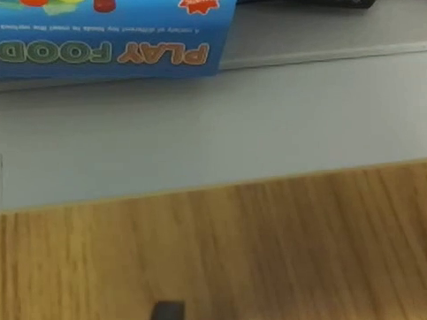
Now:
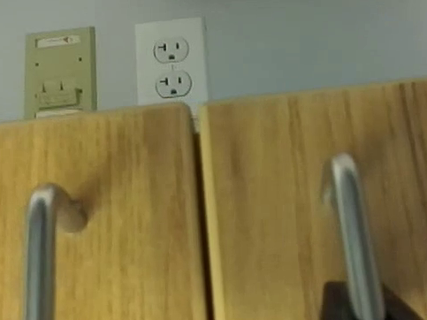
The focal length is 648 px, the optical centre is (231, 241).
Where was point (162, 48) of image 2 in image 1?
out of view
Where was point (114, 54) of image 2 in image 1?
out of view
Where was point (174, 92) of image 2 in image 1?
out of view
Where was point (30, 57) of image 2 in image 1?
out of view
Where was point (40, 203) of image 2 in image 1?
moved
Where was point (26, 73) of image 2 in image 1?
out of view
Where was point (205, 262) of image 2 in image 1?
out of view
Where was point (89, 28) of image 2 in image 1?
out of view
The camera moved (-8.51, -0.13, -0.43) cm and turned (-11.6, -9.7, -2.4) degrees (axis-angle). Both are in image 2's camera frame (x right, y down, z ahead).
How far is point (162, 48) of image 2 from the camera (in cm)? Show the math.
In image 1: out of view, so can't triangulate
Depth by eye ~ 62.8 cm
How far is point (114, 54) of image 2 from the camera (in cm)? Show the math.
In image 1: out of view, so can't triangulate
Depth by eye ~ 63.1 cm
